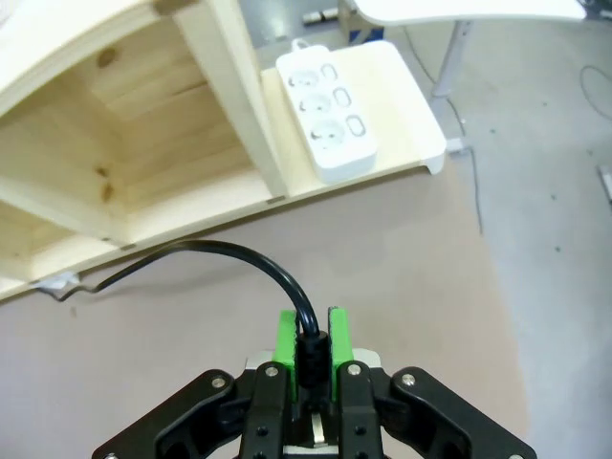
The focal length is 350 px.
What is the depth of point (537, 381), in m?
1.116
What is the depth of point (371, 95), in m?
0.414
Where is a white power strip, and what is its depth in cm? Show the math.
Position in the image: (330, 119)
Opposite edges: (297, 120), (351, 100)
Size in the image = √((351 − 297)² + (120 − 100)²) = 58 px
Actual size ≈ 6.6 cm
Depth = focal length × actual size ÷ size in the image = 350 × 6.6 ÷ 58 = 39.8 cm
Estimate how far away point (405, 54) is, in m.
1.522
